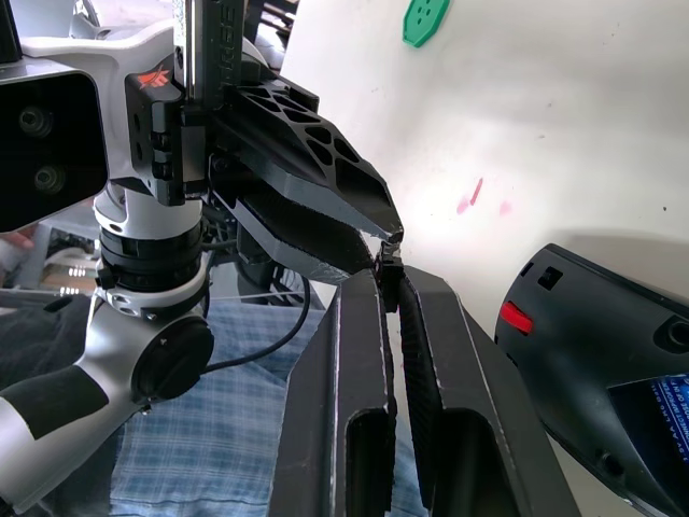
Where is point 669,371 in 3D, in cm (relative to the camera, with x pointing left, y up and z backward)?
(-8.6, -3.2, -11.0)

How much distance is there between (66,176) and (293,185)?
7.0 centimetres

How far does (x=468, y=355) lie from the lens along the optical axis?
2.58 inches

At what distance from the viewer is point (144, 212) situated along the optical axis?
0.219m

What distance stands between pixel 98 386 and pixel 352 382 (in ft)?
0.909

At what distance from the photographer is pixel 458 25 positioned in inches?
10.10

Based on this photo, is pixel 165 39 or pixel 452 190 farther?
pixel 452 190

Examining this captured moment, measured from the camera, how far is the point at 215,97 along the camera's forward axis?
4.80 inches

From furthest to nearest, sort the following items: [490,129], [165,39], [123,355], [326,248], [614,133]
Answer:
[123,355] → [490,129] → [614,133] → [165,39] → [326,248]

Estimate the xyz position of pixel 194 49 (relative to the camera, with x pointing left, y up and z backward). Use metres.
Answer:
(0.042, 0.055, -0.116)

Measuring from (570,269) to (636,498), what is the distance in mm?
69

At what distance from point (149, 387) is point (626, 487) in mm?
264

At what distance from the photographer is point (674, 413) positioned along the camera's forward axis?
11.1 centimetres

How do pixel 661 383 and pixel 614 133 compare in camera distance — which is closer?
pixel 661 383

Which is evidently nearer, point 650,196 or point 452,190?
point 650,196

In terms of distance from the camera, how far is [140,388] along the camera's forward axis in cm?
27.7

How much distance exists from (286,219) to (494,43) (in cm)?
17.8

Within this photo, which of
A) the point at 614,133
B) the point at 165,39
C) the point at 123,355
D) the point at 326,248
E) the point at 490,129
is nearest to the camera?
the point at 326,248

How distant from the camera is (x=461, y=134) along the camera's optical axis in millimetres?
238

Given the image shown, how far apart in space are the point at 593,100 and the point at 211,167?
15.3 centimetres

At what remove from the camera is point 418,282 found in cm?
8.5

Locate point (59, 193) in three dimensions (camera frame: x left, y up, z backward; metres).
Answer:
(0.083, 0.016, -0.121)

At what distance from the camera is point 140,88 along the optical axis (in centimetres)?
12.1
